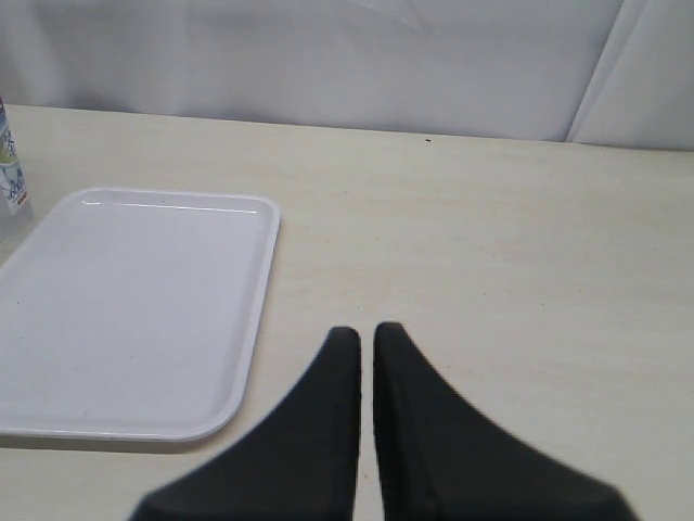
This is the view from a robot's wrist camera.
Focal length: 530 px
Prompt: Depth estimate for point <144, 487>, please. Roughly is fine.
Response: Close to 28 centimeters.

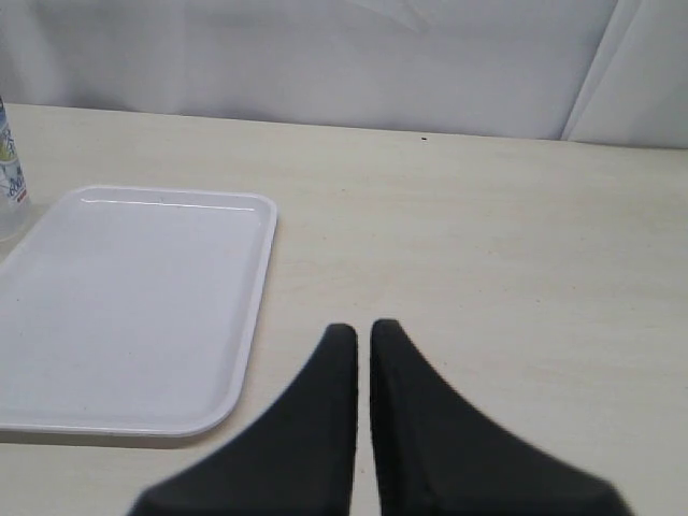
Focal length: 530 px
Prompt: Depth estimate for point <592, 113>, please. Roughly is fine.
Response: Close to 64 centimeters.

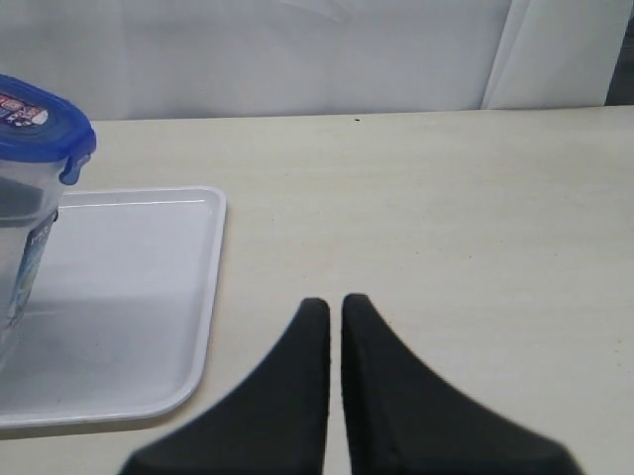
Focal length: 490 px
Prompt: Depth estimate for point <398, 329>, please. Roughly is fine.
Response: Close to 37 centimeters.

